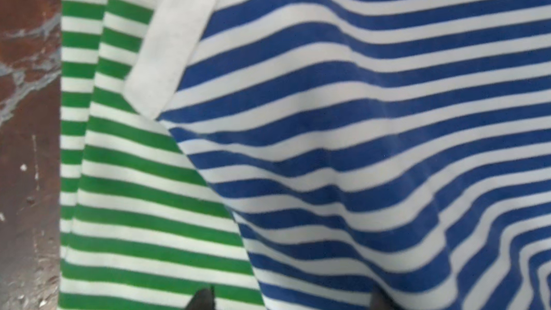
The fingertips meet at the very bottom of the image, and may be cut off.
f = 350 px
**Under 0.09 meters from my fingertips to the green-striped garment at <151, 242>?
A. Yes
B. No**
A. Yes

